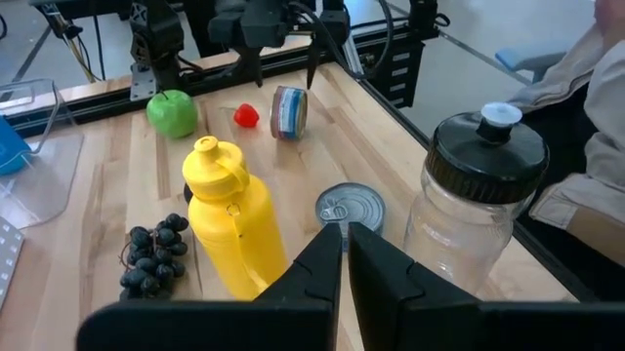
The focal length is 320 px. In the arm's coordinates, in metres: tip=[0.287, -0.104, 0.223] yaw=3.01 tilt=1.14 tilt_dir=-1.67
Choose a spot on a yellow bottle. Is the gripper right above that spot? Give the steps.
Yellow bottle: at (230, 208)
Going straight down, the gripper lands: below the picture
Error right in the picture ≈ -0.082 m
Error up in the picture ≈ 0.095 m
Picture right, in the arm's axes = (cos(yaw), sin(yaw)) = (cos(3.01), sin(3.01)) = (-0.991, 0.131)
Picture up, in the arm's axes = (-sin(yaw), cos(yaw)) = (-0.131, -0.991)
Move = error right × picture right + error up × picture up = -0.082 × (-0.991, 0.131) + 0.095 × (-0.131, -0.991) = (0.069, -0.105) m
Goal = tip + move = (0.287, -0.104) + (0.069, -0.105) = (0.356, -0.209) m
Distance to move = √(0.069² + (-0.105)²) = 0.126 m
Lined up (within 0.02 m)? 0.126 ≥ 0.02, so no
